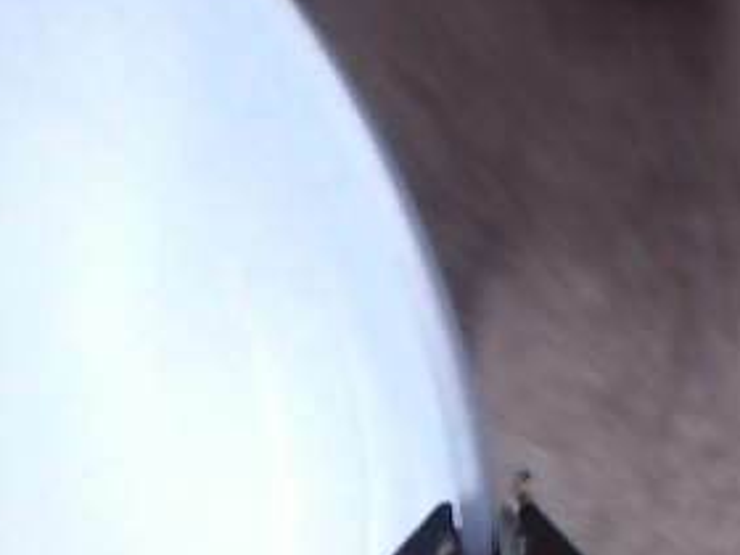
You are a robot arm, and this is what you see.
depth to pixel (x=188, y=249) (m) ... 0.160
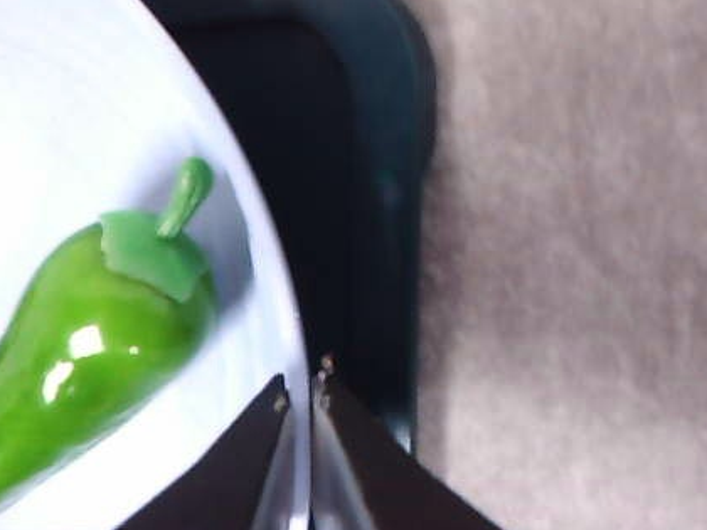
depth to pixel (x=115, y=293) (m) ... 0.125
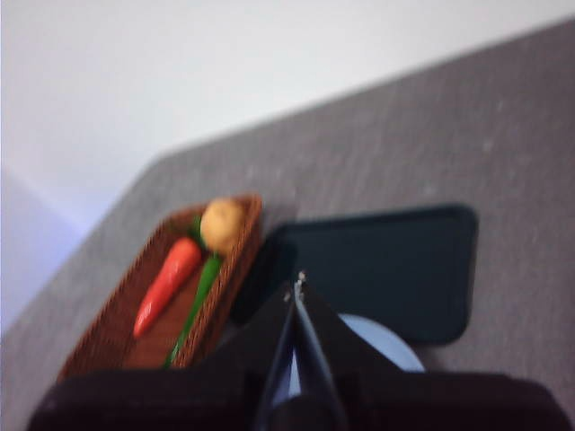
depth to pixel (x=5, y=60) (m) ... 0.957
